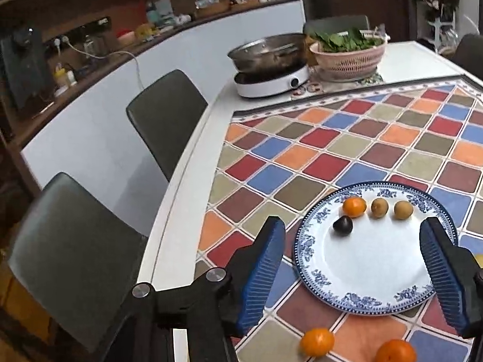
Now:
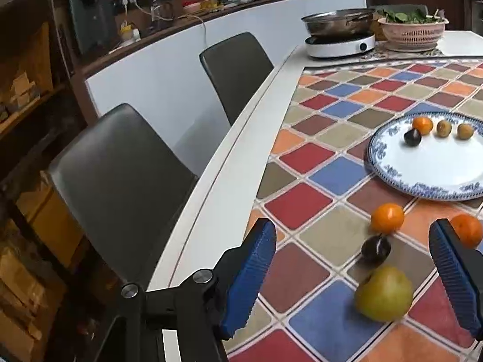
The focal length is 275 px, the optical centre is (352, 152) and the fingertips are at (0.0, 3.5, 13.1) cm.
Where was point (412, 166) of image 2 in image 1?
[343, 268]
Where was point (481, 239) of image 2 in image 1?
out of view
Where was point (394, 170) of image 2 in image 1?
[322, 276]
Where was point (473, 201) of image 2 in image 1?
[409, 311]
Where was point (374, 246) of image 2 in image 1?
out of view
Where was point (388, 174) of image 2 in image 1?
[316, 282]
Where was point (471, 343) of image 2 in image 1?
out of view
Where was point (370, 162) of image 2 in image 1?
[297, 266]
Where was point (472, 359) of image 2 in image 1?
out of view
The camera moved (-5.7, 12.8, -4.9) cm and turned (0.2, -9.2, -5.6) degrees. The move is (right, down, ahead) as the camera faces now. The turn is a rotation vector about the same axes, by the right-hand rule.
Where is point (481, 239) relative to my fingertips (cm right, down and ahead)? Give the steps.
In image 1: out of view, so can't triangulate
Estimated depth ≈ 24.4 cm
Right of the camera ≈ 13.0 cm
Down from the camera ≈ 8.7 cm
From the fingertips = (right, down, depth) − fingertips = (13.0, 8.7, 24.4) − (0.0, 3.5, 13.1) = (13.0, 5.2, 11.3) cm
Between the fingers? no
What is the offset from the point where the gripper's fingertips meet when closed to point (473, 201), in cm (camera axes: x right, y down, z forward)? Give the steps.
In image 1: (409, 311)
Lens distortion: too large to triangulate
Estimated depth ≈ 31.1 cm
Right of the camera ≈ 14.9 cm
Down from the camera ≈ 6.0 cm
From the fingertips = (right, down, depth) − fingertips = (14.9, 6.0, 31.1) − (0.0, 3.5, 13.1) = (14.9, 2.5, 18.0) cm
Between the fingers? no
